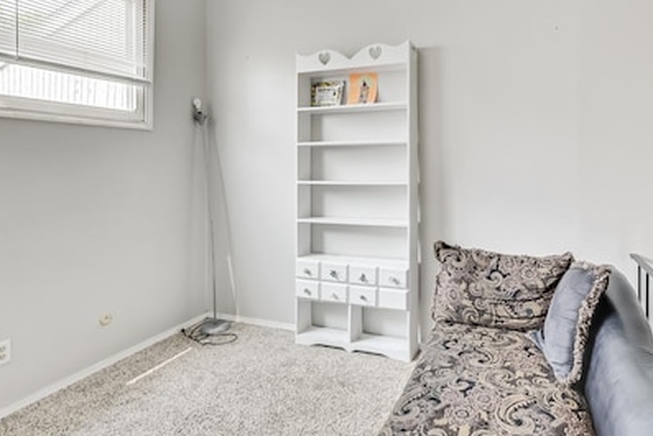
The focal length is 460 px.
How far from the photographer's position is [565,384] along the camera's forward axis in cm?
151

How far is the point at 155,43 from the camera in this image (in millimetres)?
3026

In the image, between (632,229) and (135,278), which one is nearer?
(632,229)

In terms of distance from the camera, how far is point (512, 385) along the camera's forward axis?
1506mm

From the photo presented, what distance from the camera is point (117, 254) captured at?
288 cm

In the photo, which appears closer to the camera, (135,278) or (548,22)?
(548,22)

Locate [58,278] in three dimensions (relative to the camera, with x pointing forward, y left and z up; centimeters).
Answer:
(256, 136, -30)

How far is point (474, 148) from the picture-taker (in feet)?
8.86

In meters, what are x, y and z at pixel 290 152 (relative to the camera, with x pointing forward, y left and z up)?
(3.21, 0.24, 0.47)

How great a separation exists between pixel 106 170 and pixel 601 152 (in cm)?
281

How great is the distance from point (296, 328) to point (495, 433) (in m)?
2.00

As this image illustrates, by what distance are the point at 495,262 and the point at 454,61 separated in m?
1.33

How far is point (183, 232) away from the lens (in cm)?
336

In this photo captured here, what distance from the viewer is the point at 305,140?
10.1 feet

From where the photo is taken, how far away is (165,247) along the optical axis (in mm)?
3217

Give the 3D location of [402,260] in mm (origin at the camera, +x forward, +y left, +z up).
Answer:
(2898, -489, -262)

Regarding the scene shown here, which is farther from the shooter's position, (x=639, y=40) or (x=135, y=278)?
(x=135, y=278)

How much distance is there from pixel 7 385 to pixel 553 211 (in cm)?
291

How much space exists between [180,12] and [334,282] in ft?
6.94

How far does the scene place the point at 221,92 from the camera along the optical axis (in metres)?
3.41

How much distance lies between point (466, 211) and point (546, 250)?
1.69 ft
